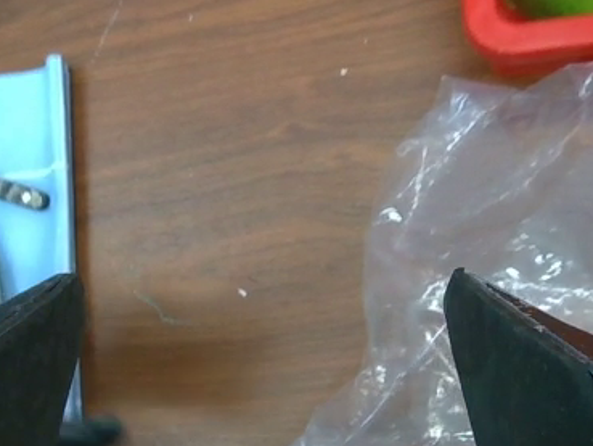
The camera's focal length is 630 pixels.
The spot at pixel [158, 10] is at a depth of 39.8 cm.
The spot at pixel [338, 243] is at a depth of 35.2 cm.
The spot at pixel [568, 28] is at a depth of 26.3 cm.
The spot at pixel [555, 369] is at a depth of 9.6 cm.
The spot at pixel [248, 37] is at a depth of 38.1 cm.
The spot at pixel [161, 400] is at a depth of 36.3 cm.
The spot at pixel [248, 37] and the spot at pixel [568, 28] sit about 18.7 cm from each other.
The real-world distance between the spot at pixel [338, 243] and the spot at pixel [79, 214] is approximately 16.4 cm.
